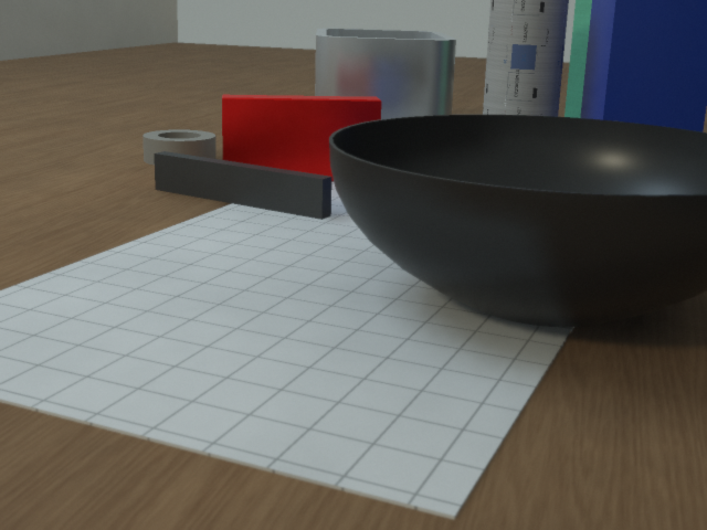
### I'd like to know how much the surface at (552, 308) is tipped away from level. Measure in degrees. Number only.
35

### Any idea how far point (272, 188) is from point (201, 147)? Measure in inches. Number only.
6

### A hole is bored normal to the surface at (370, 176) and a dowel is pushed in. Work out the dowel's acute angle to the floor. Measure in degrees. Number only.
3

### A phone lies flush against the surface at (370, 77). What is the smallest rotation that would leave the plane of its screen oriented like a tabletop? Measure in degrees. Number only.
90

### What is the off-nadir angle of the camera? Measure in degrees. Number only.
73

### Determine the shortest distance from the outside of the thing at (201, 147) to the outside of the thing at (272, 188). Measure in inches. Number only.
3

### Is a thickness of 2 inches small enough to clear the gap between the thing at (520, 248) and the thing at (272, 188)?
yes

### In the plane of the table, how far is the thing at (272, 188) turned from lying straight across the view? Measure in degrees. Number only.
31

